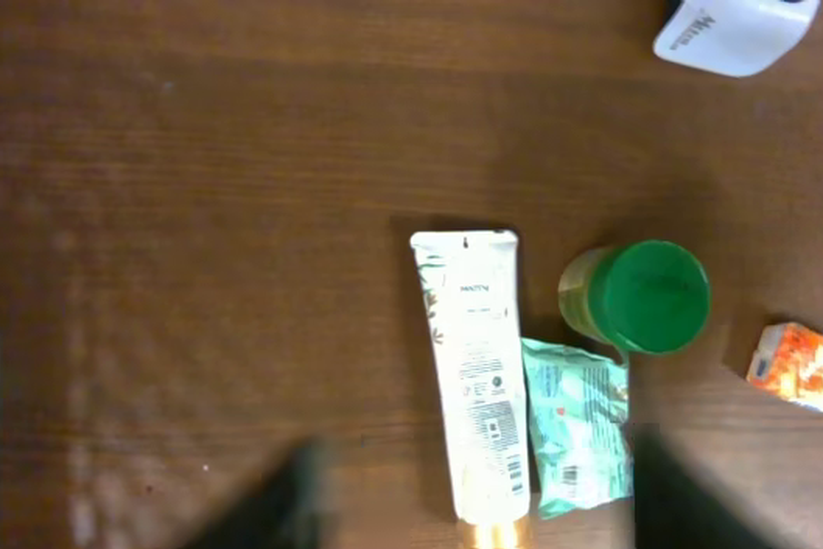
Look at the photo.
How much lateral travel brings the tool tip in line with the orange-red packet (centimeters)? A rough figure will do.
25 to the right
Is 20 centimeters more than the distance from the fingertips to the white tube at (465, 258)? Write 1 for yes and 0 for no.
0
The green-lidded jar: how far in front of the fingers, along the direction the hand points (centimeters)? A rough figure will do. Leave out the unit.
19
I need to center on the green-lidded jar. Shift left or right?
right
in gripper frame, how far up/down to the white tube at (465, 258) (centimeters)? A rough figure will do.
6 down
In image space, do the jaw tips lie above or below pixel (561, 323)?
below
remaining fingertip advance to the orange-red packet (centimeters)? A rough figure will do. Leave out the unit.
23
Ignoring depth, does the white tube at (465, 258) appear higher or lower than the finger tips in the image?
higher
